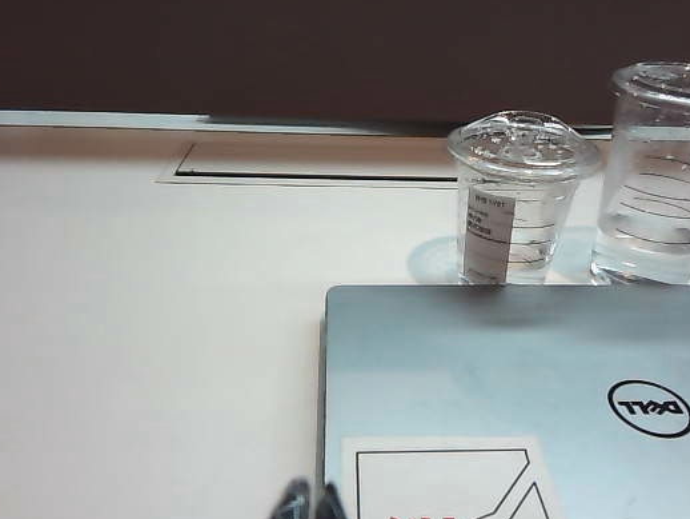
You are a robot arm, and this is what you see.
Looking from the camera, how much further away is pixel (69, 230) than pixel (553, 484), in cm? No need to be exact. Return JSON.

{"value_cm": 24}

Which sits in front relative to the camera, pixel (377, 66) or the silver-grey laptop at pixel (522, 382)? Return JSON.

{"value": "silver-grey laptop at pixel (522, 382)"}

Tell me whether pixel (173, 62) is closer to the camera than pixel (139, 418). Return JSON.

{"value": false}

Please determine how far apart the silver-grey laptop at pixel (522, 382) and pixel (132, 372) are. (Unit: cm) No need to be exact. Return JSON.

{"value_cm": 21}

Could you estimate how far pixel (132, 372) is from the camera, in cm? No need to be exact. Return JSON.

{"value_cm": 35}

Find the real distance, not the image one, between pixel (173, 62) and pixel (139, 418). (Unit: cm) No need to be exact. Return JSON.

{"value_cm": 45}

